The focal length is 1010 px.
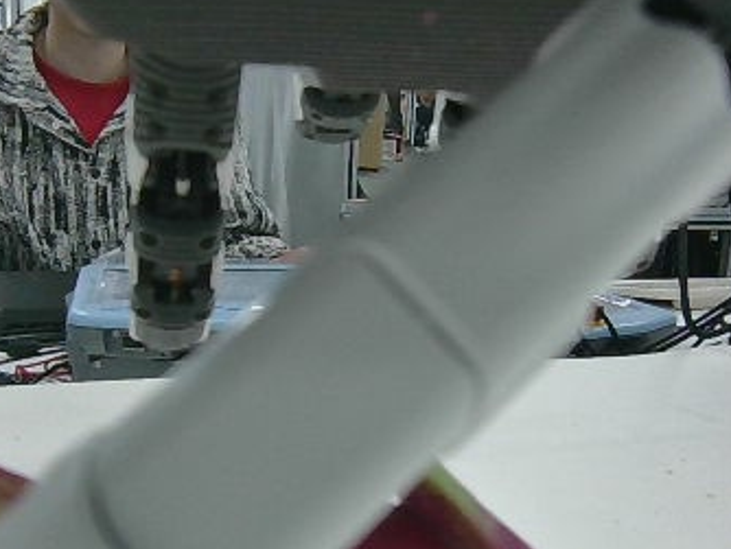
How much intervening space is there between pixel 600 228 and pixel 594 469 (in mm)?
390

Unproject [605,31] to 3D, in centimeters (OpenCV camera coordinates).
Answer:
(1.7, -1.7, 7.3)

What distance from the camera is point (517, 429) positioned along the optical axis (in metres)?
0.49

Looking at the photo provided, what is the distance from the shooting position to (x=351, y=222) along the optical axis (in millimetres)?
69

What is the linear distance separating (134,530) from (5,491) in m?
0.09

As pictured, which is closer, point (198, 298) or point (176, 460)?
point (176, 460)

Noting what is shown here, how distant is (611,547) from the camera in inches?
14.22

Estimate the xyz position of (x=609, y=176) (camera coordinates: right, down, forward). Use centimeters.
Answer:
(1.6, -0.7, 6.9)

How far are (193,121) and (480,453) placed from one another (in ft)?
1.04

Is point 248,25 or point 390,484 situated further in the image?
point 248,25

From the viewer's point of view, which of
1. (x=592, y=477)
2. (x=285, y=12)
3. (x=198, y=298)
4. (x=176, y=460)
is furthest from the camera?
(x=592, y=477)

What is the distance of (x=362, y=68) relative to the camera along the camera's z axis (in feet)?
0.31

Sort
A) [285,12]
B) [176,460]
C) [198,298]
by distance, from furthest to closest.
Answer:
[198,298] > [285,12] > [176,460]

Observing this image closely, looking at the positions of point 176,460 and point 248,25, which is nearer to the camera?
point 176,460

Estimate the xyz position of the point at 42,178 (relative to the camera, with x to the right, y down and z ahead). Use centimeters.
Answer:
(-47.8, -14.2, 151.5)

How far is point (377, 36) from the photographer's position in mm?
91

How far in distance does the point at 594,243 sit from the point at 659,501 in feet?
1.19

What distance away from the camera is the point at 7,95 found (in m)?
1.52

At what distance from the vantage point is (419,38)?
91mm

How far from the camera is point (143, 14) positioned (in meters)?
0.09

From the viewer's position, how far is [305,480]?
0.06 m
